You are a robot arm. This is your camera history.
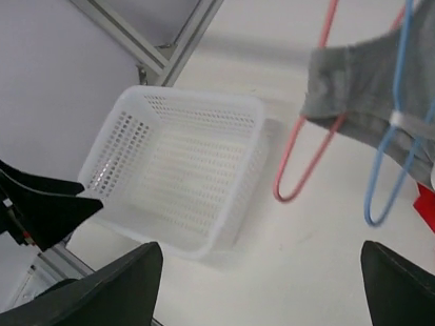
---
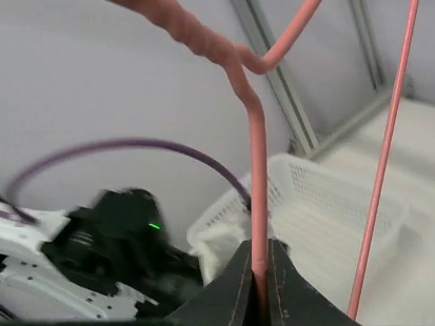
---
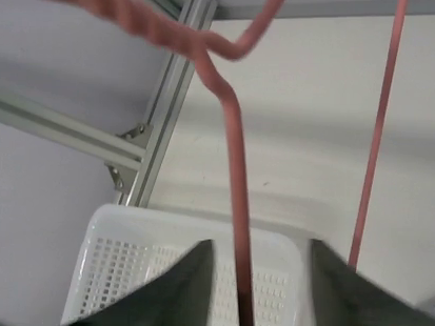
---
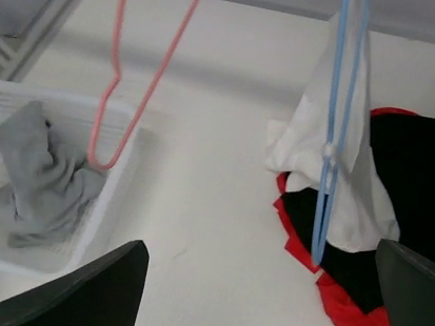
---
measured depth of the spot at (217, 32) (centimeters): 77.8
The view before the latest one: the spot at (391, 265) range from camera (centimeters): 43.6
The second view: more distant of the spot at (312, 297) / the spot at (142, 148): spot at (142, 148)
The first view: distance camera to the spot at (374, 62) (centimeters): 27.5
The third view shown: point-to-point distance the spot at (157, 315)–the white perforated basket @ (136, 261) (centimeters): 58.9
